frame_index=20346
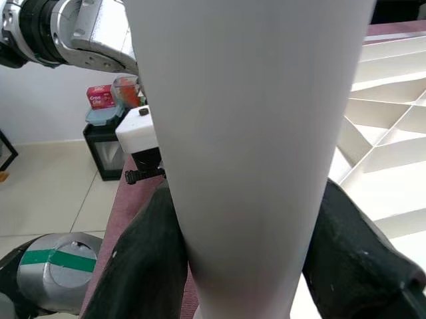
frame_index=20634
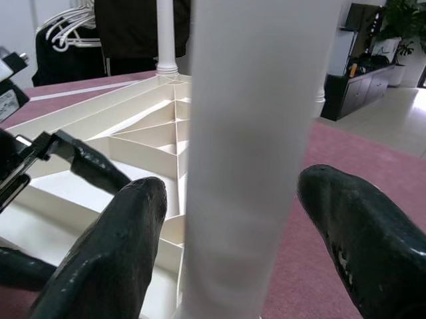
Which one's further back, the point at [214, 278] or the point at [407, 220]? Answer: the point at [214, 278]
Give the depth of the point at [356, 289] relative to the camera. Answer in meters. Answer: about 0.067 m
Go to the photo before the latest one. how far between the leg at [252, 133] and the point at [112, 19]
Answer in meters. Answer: about 0.209 m
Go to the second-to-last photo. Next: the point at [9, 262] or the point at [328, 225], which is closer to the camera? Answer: the point at [328, 225]
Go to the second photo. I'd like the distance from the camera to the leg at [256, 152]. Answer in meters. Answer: about 0.060 m
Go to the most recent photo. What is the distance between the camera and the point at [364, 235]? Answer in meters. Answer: about 0.064 m
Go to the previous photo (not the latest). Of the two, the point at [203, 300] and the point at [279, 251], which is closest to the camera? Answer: the point at [279, 251]
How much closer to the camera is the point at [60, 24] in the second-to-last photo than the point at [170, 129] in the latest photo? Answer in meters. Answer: 0.168 m
